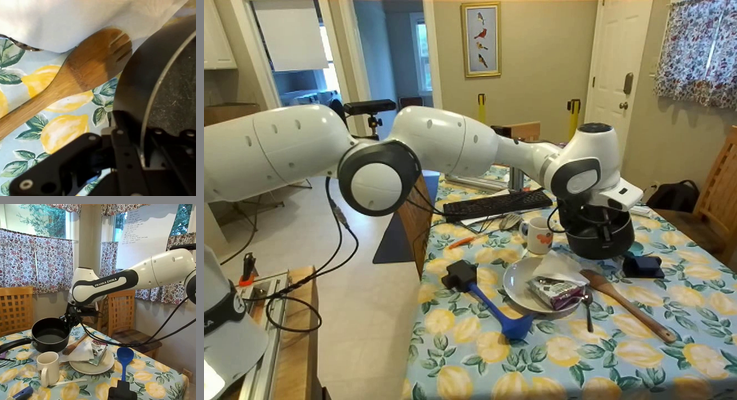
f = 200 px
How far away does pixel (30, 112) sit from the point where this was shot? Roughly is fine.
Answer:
260 millimeters
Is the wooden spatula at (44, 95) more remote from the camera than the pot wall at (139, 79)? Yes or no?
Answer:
Yes
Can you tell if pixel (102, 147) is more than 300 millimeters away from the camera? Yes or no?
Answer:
No
